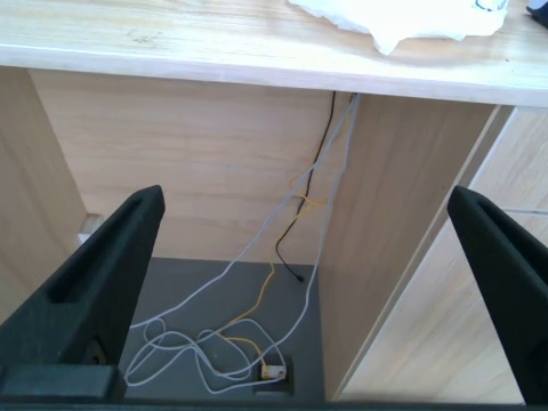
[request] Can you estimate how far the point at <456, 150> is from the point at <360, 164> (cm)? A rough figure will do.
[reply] approx 40 cm
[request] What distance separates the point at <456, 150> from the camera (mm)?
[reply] Around 421 mm.
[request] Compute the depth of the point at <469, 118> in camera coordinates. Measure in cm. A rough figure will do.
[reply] Somewhere near 40 cm.
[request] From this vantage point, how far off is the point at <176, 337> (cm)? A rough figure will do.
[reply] Roughly 112 cm.
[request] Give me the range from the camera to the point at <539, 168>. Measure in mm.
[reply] Roughly 377 mm from the viewpoint.
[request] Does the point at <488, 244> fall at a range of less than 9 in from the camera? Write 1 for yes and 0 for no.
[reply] 1
